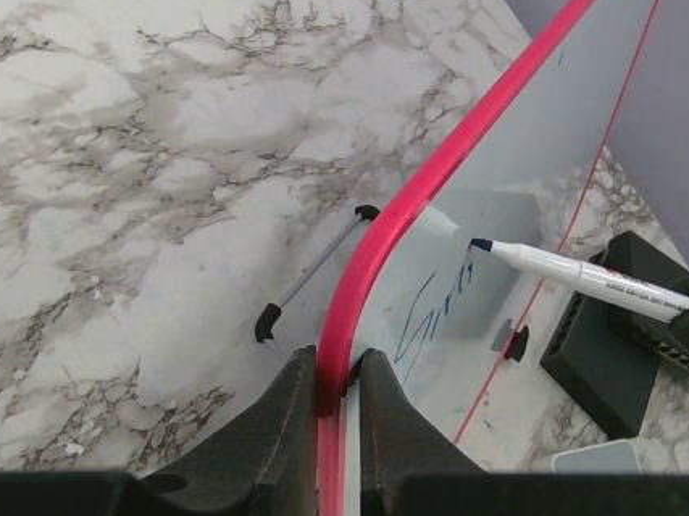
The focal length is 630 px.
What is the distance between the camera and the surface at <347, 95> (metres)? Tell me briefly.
Seen from the camera, the surface at <347, 95> lies at a depth of 0.533 m.
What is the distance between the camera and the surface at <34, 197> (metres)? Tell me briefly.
Seen from the camera, the surface at <34, 197> lies at a depth of 0.364 m.
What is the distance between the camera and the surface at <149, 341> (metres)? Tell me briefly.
Seen from the camera, the surface at <149, 341> lies at a depth of 0.362 m.
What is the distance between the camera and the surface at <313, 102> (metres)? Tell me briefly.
Seen from the camera, the surface at <313, 102> lies at a depth of 0.509 m.
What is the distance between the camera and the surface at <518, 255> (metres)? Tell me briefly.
Seen from the camera, the surface at <518, 255> lies at a depth of 0.215 m.
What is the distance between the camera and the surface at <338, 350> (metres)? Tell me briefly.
Seen from the camera, the surface at <338, 350> lies at a depth of 0.127 m.
